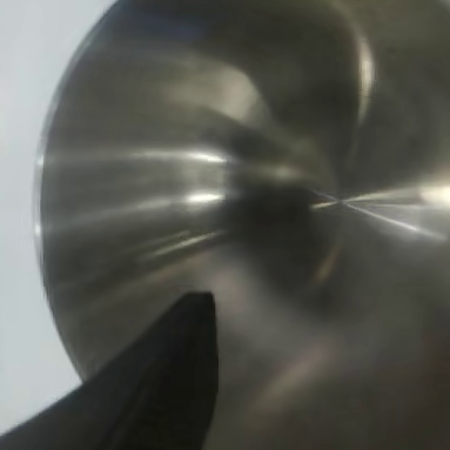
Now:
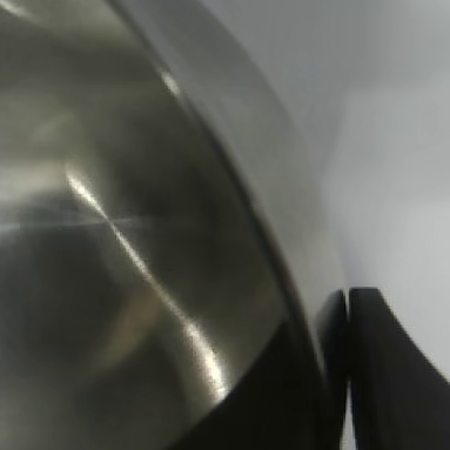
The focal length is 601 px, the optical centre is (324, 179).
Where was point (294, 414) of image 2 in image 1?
on the gripper
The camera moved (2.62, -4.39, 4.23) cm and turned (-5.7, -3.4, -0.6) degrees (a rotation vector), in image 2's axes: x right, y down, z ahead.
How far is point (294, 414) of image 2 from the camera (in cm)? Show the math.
Match in image 1: it moves with the camera, so can't triangulate
Depth by eye ≈ 7.5 cm
